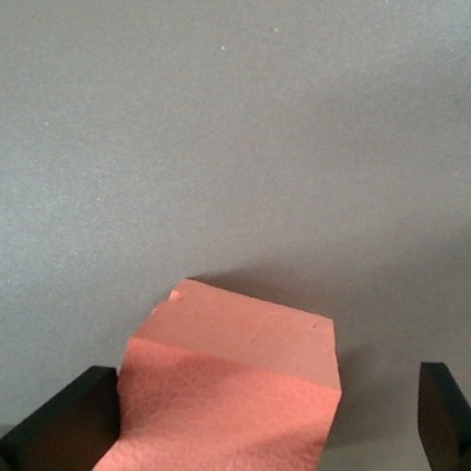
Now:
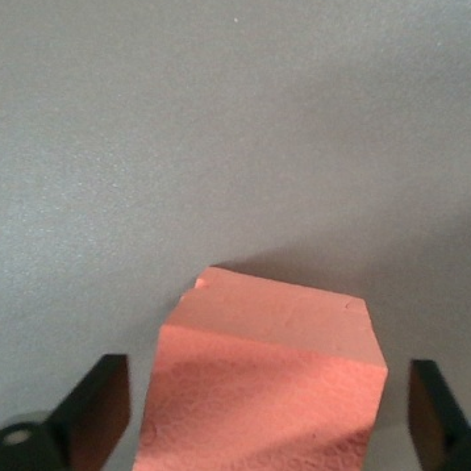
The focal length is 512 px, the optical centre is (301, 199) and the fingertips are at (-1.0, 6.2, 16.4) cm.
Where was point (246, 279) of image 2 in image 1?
[219, 293]
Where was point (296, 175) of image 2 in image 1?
[274, 199]
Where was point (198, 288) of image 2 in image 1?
[171, 301]
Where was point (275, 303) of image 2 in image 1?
[244, 319]
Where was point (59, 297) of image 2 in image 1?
[39, 305]
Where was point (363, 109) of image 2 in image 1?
[341, 140]
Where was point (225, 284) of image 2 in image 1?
[198, 298]
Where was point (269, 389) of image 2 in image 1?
[228, 404]
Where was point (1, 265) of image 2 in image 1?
out of view
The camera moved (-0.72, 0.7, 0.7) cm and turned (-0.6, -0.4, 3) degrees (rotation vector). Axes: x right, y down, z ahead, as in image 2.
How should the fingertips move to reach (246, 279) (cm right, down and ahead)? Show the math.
Same point in image 1: (219, 293)
Lens distortion: small
Corrected for the turn = (219, 293) rotated by (0.6, 0.4, -3) degrees = (228, 291)
Disparity in x = 228 − 246 = -18 px
Pixels from centre = 228 − 301 = -73 px
Depth = (focal length × move right − pixels from centre × move ahead) / disparity = (512 × (-0.72) − (-73) × 0.7) / (-18) = (-368.64 − (-51.1)) / (-18) = -317.54 / (-18) = 17.6 cm
Right of the camera = (x − centre x) × depth / focal length = (246 − 301) × 17.6 / 512 = -1.9 cm
Down from the camera = (y − centre y) × depth / focal length = (279 − 199) × 17.6 / 512 = 2.8 cm
Offset = (right, down, depth) − fingertips = (-1.9, 2.8, 17.6) − (-1.0, 6.2, 16.4) = (-0.9, -3.4, 1.2) cm
Between the fingers? no
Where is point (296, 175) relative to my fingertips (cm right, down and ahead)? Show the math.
Same point in image 1: (274, 199)
Lens distortion: small
Corrected for the turn = (274, 199) rotated by (0.6, 0.4, -3) degrees = (277, 195)
Disparity in y = 195 − 175 = 20 px
Pixels from centre = 195 − 199 = -4 px
Depth = (focal length × move down − pixels from centre × move ahead) / disparity = (512 × 0.7 − (-4) × 0.7) / 20 = (358.4 − (-2.8)) / 20 = 361.2 / 20 = 18.1 cm
Right of the camera = (x − centre x) × depth / focal length = (296 − 301) × 18.1 / 512 = -0.2 cm
Down from the camera = (y − centre y) × depth / focal length = (175 − 199) × 18.1 / 512 = -0.8 cm
Offset = (right, down, depth) − fingertips = (-0.2, -0.8, 18.1) − (-1.0, 6.2, 16.4) = (0.8, -7.0, 1.7) cm
Between the fingers? no
